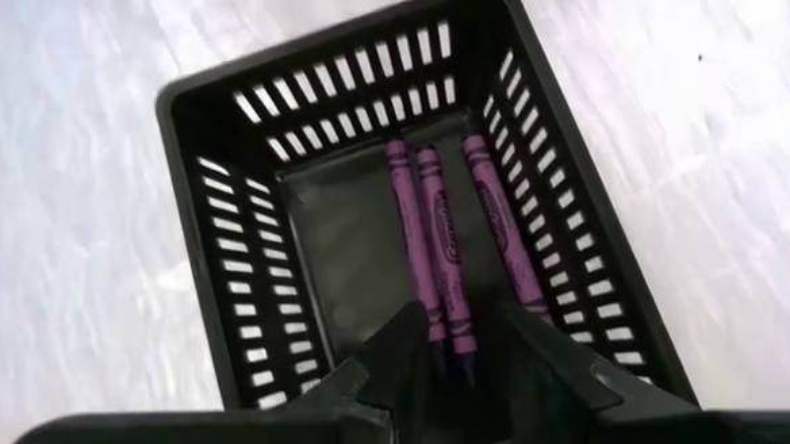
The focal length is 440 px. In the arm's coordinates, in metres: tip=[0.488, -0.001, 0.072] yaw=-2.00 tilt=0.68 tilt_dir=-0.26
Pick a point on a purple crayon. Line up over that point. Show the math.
Purple crayon: pixel (448, 263)
Spot straight below the gripper: (468, 345)
Gap right in the picture ≈ -0.006 m
Gap up in the picture ≈ 0.029 m
Picture right, in the arm's axes = (cos(yaw), sin(yaw)) = (cos(-2.00), sin(-2.00)) = (-0.416, -0.909)
Picture up, in the arm's axes = (-sin(yaw), cos(yaw)) = (0.909, -0.416)
Move = gap right × picture right + gap up × picture up = -0.006 × (-0.416, -0.909) + 0.029 × (0.909, -0.416) = (0.029, -0.007) m
New position = tip + move = (0.488, -0.001) + (0.029, -0.007) = (0.517, -0.008) m
Length of the move = √(0.029² + (-0.007)²) = 0.030 m
Lined up already (within 0.02 m)? 0.030 ≥ 0.02, so no
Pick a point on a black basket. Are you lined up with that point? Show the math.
Black basket: pixel (426, 73)
Spot straight below the gripper: (468, 345)
Gap right in the picture ≈ -0.010 m
Gap up in the picture ≈ 0.091 m
Picture right, in the arm's axes = (cos(yaw), sin(yaw)) = (cos(-2.00), sin(-2.00)) = (-0.416, -0.909)
Picture up, in the arm's axes = (-sin(yaw), cos(yaw)) = (0.909, -0.416)
Move = gap right × picture right + gap up × picture up = -0.010 × (-0.416, -0.909) + 0.091 × (0.909, -0.416) = (0.087, -0.029) m
New position = tip + move = (0.488, -0.001) + (0.087, -0.029) = (0.575, -0.030) m
Length of the move = √(0.087² + (-0.029)²) = 0.092 m
Lined up (within 0.02 m)? 0.092 ≥ 0.02, so no
